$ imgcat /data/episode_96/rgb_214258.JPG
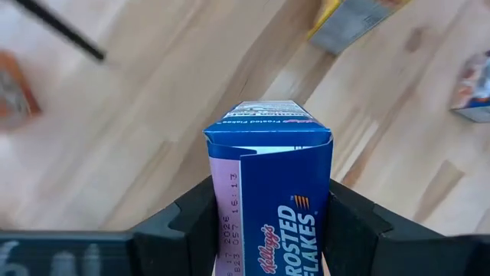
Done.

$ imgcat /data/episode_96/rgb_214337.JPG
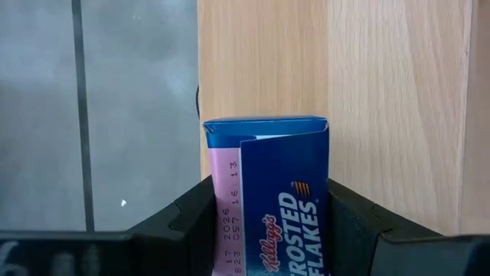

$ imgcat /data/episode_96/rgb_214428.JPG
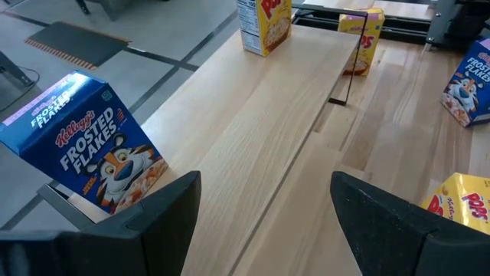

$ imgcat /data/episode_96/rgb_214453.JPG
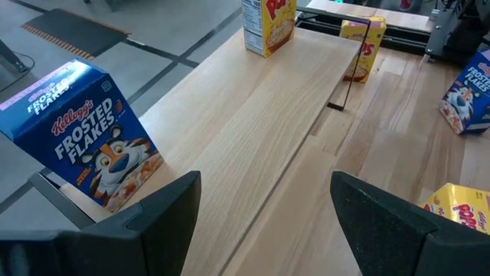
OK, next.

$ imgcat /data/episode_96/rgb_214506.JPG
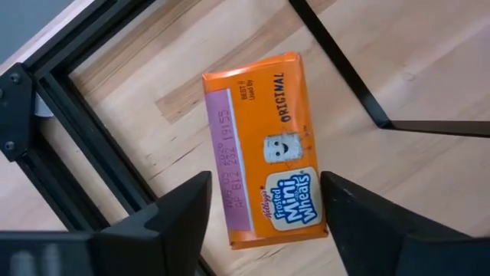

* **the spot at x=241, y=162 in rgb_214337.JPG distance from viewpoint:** 7 centimetres
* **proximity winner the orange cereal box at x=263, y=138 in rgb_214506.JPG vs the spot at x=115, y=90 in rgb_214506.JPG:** The orange cereal box at x=263, y=138 in rgb_214506.JPG
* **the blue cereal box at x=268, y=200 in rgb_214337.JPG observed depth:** 7 centimetres
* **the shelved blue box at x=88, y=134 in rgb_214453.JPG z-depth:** 19 centimetres
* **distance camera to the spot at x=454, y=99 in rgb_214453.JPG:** 42 centimetres
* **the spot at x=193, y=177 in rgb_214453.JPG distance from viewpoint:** 10 centimetres
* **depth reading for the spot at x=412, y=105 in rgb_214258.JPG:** 30 centimetres
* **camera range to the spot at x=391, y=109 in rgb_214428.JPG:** 46 centimetres
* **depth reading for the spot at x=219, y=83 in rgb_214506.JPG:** 9 centimetres
